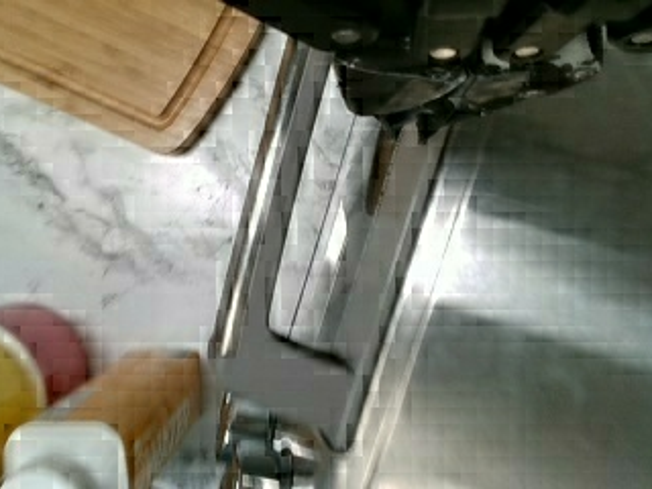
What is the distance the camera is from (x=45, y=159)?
17.37 inches

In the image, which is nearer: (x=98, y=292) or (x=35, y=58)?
(x=35, y=58)

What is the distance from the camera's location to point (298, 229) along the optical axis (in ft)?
1.457

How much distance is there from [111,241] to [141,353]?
0.083 meters

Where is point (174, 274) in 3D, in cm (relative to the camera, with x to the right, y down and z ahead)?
(-10.9, 2.1, 44.8)

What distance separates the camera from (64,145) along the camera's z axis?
0.440 meters

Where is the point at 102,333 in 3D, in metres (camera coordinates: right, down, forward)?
(-0.163, 0.065, 0.453)

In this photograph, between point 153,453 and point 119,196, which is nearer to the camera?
point 153,453

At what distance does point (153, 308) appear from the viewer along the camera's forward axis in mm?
451

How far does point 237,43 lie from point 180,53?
0.039 metres

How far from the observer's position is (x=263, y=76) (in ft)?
1.418

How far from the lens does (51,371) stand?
39.5cm

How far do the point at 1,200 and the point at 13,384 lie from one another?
0.517 ft

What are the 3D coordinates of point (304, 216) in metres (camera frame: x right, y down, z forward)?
(-0.015, -0.019, 0.442)

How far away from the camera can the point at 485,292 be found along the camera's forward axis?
238 millimetres

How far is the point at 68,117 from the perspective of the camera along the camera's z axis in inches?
17.25

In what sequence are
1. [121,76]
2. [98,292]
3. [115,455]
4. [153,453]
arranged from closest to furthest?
[115,455] → [153,453] → [121,76] → [98,292]

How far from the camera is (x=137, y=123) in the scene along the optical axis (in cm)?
41.9

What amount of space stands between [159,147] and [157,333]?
13.4 cm

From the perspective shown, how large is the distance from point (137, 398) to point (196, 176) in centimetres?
16.5

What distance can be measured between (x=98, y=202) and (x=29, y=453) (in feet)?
0.674

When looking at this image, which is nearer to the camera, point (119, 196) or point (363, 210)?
point (363, 210)

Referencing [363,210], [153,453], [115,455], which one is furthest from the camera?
[363,210]
